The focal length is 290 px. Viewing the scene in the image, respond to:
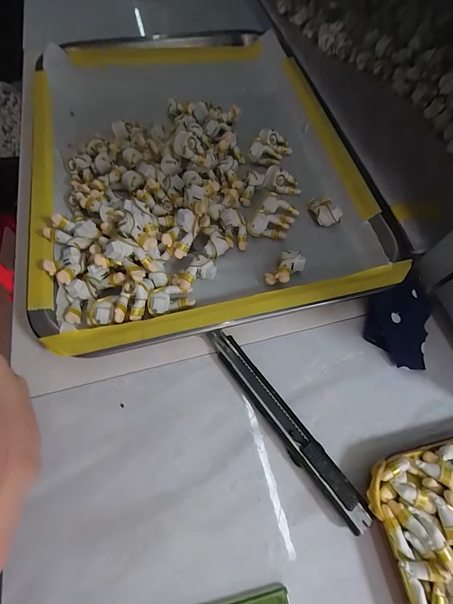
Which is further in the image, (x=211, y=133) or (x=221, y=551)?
(x=211, y=133)

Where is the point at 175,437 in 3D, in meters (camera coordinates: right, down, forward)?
(-0.030, 0.079, 0.169)

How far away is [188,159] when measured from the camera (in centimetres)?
23.5

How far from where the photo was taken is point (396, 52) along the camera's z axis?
0.988 ft

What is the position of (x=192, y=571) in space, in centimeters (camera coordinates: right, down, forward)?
(-1.7, 13.5, 14.5)

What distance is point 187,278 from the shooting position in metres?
0.197

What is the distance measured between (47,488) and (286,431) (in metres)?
0.133

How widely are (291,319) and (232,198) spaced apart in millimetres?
106

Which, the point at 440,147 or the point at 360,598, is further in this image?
the point at 440,147

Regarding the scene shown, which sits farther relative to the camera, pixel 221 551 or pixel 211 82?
pixel 211 82

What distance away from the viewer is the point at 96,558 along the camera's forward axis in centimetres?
14.5

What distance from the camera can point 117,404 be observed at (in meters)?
0.176

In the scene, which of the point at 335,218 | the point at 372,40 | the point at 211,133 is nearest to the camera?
the point at 335,218

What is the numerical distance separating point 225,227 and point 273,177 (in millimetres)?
61

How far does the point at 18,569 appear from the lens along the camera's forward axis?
14.1 centimetres

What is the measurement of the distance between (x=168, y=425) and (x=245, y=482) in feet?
0.174

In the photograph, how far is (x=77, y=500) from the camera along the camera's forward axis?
0.154m

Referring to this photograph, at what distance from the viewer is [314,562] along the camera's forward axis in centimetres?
14.7

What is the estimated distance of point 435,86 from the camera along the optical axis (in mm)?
280

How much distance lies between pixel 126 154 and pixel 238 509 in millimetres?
265

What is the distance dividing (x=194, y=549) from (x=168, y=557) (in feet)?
0.044

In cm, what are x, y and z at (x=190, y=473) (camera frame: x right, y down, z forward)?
(-2.0, 9.6, 16.2)

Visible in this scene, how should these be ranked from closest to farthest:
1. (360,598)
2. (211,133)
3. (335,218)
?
(360,598) → (335,218) → (211,133)
